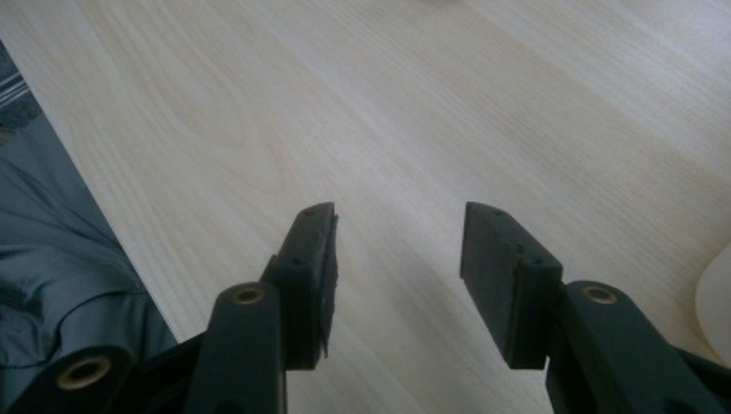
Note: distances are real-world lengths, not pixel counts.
The spot at [338, 342] and the spot at [81, 119] sit about 16 centimetres from each other.
The spot at [81, 119] appears at a camera distance of 18 centimetres.
Relative to the camera, the spot at [338, 342] sits at a depth of 13 centimetres.
Along the camera's viewing axis, the spot at [206, 195] is 16 centimetres out.
The camera sees the spot at [30, 371] at a depth of 17 centimetres.
Along the camera's viewing axis, the spot at [642, 200] is 14 centimetres out.
Of the spot at [245, 311] and the spot at [642, 230], nearest the camera position is the spot at [245, 311].
The distance separating the spot at [642, 230] and the spot at [30, 371] is roughly 26 centimetres.
